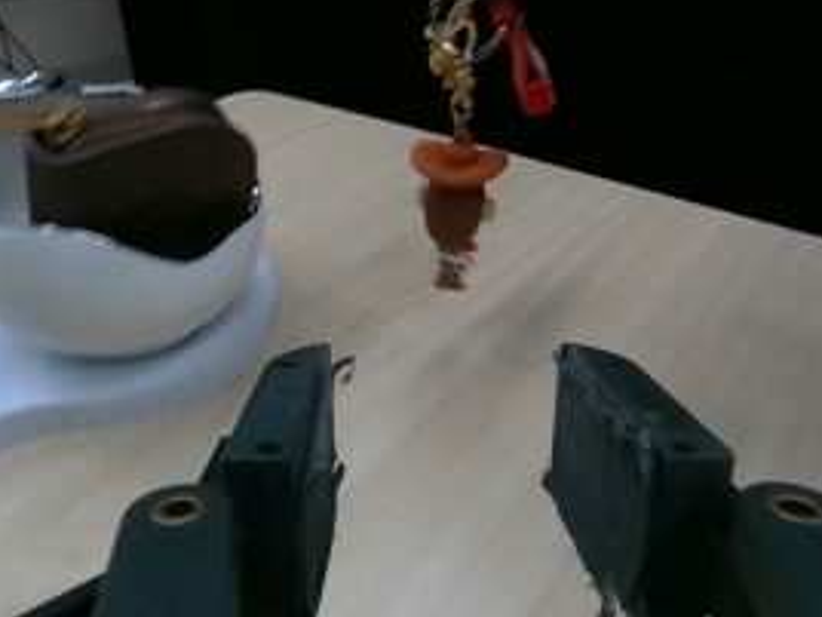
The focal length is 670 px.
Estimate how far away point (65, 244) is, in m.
0.229
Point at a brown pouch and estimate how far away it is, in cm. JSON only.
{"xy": [142, 164], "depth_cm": 22.8}
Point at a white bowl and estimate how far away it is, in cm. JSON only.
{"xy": [96, 299], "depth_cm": 24.5}
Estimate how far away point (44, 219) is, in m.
0.228
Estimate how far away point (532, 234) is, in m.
0.420
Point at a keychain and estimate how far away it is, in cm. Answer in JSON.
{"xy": [458, 164], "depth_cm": 27.9}
